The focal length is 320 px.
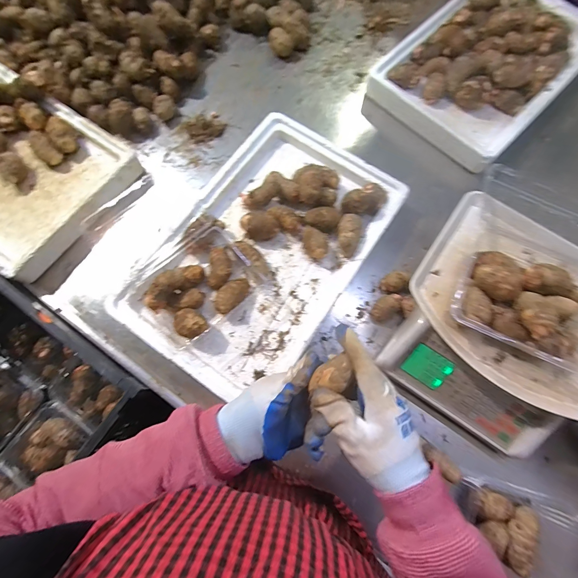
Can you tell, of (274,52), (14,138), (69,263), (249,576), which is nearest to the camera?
(249,576)

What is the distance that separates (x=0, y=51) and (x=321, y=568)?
41.24 inches

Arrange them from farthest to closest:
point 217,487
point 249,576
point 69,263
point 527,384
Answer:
point 69,263 > point 527,384 > point 217,487 > point 249,576

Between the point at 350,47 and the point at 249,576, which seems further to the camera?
the point at 350,47

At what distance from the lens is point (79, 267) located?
0.58 metres

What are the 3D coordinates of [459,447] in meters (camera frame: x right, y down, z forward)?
(0.263, 0.244, 0.489)

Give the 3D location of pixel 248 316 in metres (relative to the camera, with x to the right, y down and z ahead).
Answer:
(-0.067, 0.045, 0.523)

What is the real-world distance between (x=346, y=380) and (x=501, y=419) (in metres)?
0.29

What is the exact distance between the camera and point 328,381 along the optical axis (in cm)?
31.7

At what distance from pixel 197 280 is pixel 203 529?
1.161 feet

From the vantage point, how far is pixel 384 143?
0.66 metres

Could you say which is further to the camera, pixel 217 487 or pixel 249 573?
pixel 217 487

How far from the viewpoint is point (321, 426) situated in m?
0.31

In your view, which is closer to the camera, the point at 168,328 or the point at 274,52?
the point at 168,328

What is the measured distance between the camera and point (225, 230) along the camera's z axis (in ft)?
1.83

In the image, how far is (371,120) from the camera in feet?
2.18

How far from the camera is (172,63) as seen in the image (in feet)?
2.10

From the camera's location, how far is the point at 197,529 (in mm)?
221

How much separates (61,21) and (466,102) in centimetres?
83.5

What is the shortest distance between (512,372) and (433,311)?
0.12 metres

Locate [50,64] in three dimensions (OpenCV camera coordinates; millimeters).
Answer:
(-503, -474, 670)

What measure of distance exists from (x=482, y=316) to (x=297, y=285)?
27.3 centimetres

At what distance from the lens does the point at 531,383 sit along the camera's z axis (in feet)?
1.31
